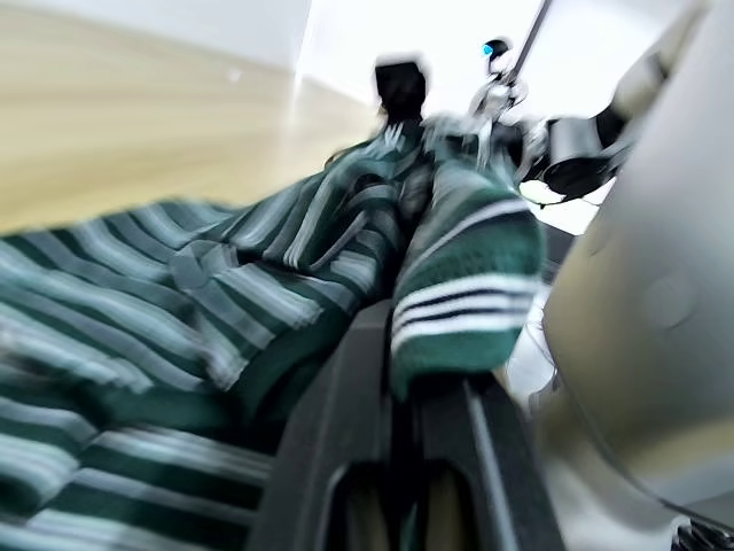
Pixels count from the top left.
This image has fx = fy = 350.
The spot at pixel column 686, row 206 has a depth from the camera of 13.4 cm.
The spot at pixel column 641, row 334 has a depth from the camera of 14.3 cm.
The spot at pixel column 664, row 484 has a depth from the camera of 14.0 cm.
